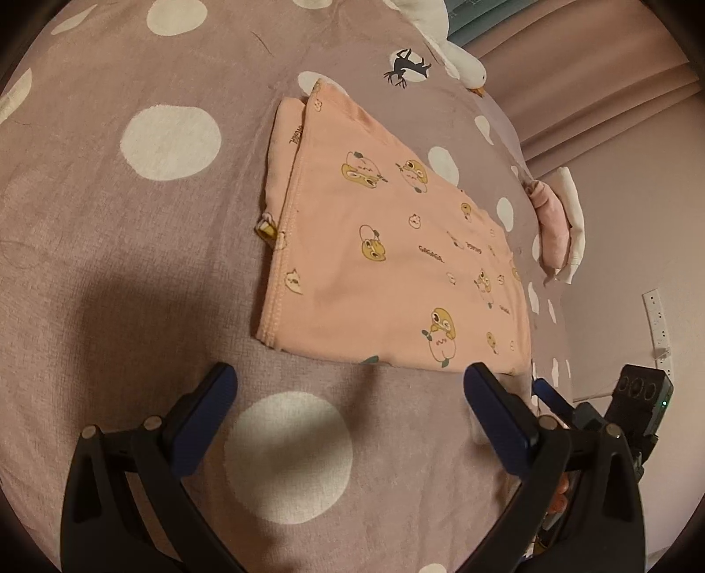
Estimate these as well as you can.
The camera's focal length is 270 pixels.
Operator: Estimate the camera's range to the folded peach garment seen at x=388, y=260. Answer in cm.
Robot: 18.5 centimeters
Operator: What distance is there between the folded peach garment seen at x=388, y=260 and the spot at pixel x=575, y=298 (cm)?
Robot: 122.6 centimeters
Operator: Does the spot at pixel x=501, y=171 appear closer to the camera than the spot at pixel x=253, y=104 in this picture?
Robot: no
Operator: Guess how far the spot at pixel x=455, y=144 is from the lens. Answer in cm.
Robot: 36.2 centimeters
